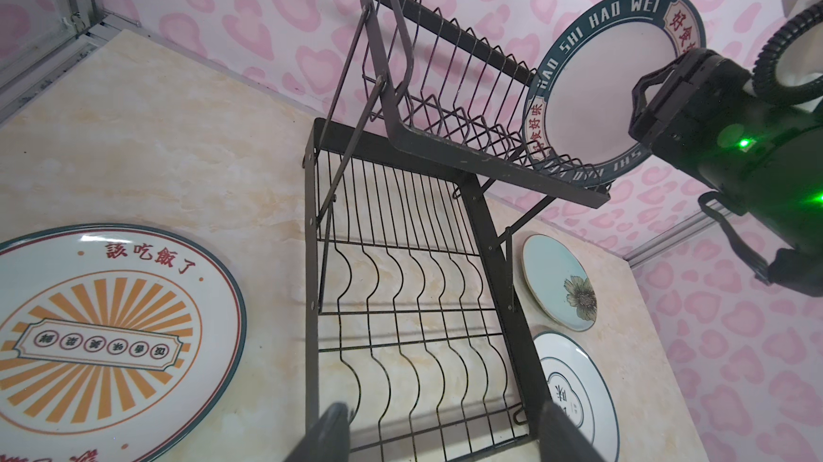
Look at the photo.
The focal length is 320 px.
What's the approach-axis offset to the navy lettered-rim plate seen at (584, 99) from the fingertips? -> 0.295 m
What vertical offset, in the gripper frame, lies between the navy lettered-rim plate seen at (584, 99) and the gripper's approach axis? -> 0.061 m up
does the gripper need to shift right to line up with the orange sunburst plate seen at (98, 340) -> no
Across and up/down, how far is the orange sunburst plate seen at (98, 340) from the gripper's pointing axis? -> 0.285 m left, 0.099 m down
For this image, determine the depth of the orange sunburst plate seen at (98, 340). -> 0.260 m
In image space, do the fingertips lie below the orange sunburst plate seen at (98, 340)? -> yes
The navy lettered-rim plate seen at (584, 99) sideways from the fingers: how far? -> 0.148 m right
